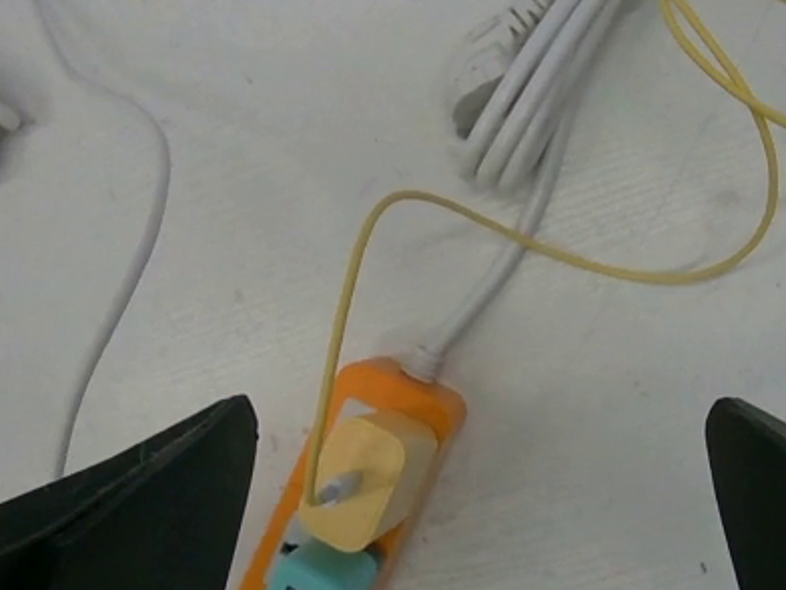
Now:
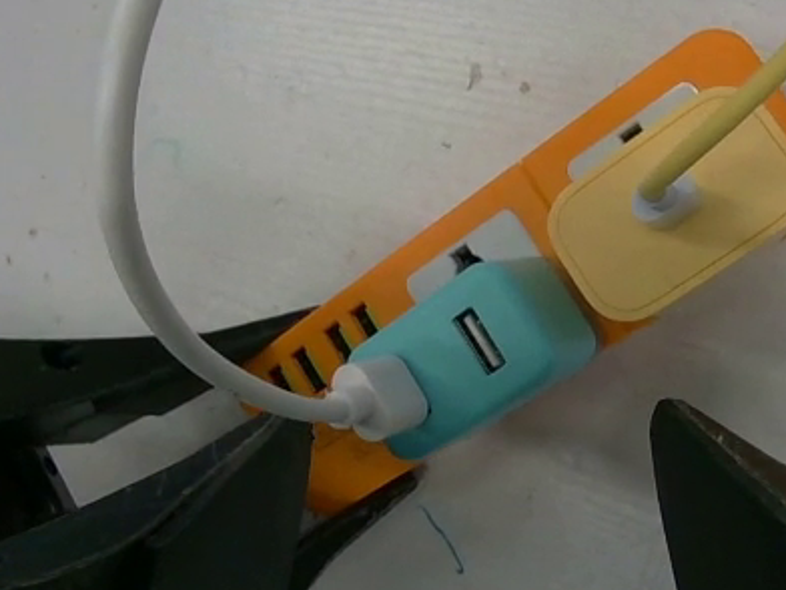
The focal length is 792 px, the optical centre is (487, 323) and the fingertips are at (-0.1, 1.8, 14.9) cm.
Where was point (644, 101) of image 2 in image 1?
[330, 425]
